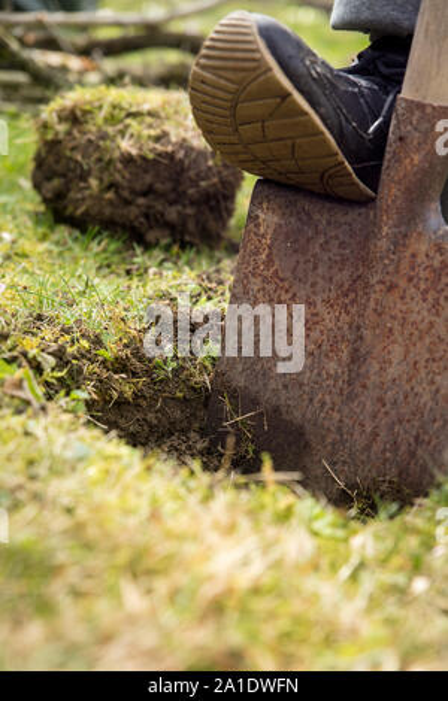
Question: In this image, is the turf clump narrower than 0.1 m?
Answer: no

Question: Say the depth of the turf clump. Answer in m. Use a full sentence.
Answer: The z-distance from the camera to the turf clump is 1.248 m.

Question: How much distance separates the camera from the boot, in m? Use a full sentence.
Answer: The boot is at a depth of 0.786 m.

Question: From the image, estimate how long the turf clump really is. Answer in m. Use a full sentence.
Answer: The estimated length of the turf clump is 0.226 m.

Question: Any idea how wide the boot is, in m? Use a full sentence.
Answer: The boot is approximately 0.091 m in width.

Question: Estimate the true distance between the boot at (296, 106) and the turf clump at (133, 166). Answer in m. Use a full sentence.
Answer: Measured point to point, the boot at (296, 106) and the turf clump at (133, 166) are 0.485 m apart.

